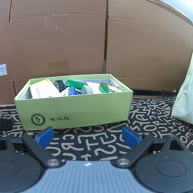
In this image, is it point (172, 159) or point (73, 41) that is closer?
point (172, 159)

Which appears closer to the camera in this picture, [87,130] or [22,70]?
[87,130]

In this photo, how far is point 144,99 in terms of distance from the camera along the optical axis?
1.751ft

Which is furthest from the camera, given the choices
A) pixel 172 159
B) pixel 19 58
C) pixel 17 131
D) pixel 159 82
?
pixel 159 82

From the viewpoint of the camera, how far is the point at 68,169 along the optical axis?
4.7 centimetres

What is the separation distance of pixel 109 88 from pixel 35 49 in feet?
0.982

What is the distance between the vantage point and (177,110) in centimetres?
34.9

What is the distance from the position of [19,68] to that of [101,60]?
0.320 m

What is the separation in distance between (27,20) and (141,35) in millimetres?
458

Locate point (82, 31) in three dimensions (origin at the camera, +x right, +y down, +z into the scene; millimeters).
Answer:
(-49, -236, 378)

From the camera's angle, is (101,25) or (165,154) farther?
(101,25)

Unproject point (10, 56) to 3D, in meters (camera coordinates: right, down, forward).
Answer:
(-0.325, -0.155, 0.340)

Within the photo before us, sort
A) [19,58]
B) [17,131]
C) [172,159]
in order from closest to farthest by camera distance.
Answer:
[172,159] → [17,131] → [19,58]

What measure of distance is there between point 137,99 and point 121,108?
21.8 centimetres

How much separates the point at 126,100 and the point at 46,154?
0.286 metres

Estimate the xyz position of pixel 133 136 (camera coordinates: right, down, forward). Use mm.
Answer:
(32, 34, 93)

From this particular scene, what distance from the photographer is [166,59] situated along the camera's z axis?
503 mm

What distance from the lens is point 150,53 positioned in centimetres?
47.3

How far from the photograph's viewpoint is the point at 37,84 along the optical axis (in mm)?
372

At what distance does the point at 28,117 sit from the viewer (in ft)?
0.919

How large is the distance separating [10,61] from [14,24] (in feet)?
0.479

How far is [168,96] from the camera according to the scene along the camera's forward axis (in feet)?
1.879

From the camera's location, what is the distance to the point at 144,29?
42.1 cm
